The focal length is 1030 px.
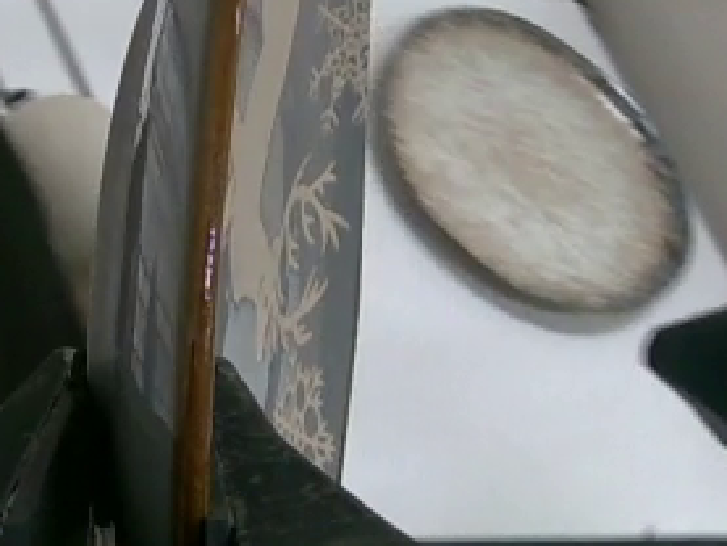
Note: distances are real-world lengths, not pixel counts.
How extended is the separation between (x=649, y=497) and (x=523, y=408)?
0.337ft

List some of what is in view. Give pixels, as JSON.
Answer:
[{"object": "deer plate", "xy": [253, 140]}]

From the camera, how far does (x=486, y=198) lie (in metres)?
0.777

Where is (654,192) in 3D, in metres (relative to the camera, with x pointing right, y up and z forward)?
(0.228, 0.064, 0.873)

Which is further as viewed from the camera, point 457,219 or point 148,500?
point 457,219

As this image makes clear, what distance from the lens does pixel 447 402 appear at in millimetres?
672

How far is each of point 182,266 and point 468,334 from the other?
0.610 metres

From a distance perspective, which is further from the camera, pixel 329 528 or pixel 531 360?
pixel 531 360

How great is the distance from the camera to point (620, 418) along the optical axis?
0.742 meters

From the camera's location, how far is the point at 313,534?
0.081 metres

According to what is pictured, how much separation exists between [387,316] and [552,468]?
14.3cm

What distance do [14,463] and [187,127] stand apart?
1.60 inches

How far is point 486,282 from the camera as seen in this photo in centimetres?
74.3

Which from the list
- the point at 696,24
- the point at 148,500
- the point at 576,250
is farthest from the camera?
the point at 696,24

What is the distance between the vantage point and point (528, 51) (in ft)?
2.923

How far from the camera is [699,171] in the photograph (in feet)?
3.160

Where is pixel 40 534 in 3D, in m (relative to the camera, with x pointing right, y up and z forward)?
(-0.027, -0.022, 0.084)

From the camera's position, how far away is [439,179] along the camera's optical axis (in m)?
0.760
